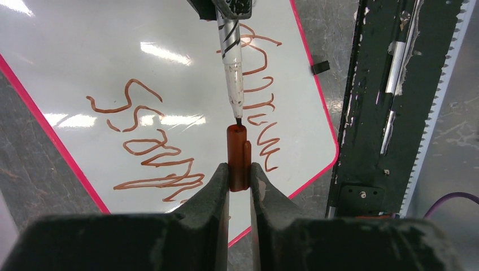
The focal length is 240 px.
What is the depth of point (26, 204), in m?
0.547
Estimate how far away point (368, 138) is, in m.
0.381
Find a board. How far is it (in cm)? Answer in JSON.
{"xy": [112, 66], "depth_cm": 22.0}
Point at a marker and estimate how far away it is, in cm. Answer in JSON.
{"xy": [228, 25], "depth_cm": 10.9}
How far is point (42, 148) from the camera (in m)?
0.481
